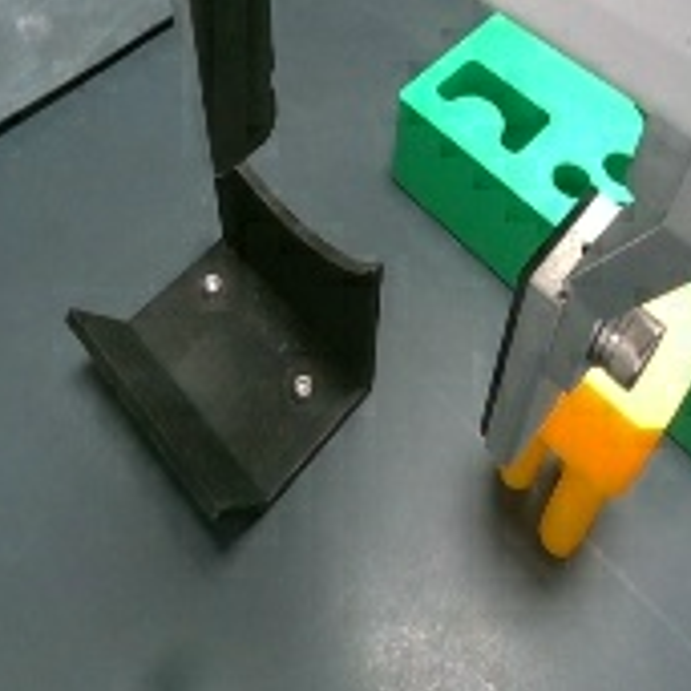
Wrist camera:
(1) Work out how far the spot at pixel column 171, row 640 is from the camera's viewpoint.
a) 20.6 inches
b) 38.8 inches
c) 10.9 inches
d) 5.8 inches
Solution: c
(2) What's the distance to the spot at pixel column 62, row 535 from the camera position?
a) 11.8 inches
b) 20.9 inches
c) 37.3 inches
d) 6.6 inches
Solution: a
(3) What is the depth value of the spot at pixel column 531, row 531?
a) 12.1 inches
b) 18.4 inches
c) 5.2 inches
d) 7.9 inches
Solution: a
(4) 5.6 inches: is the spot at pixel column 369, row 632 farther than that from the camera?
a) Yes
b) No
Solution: a
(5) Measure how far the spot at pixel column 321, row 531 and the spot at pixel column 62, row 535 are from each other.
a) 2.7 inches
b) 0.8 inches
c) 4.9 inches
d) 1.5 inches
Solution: c
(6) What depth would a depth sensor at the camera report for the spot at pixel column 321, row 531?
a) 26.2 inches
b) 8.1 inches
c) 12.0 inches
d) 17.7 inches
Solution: c
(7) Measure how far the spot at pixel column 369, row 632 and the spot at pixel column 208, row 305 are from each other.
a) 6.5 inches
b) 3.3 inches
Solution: a
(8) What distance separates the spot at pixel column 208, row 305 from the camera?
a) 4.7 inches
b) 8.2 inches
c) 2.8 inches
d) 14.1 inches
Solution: d
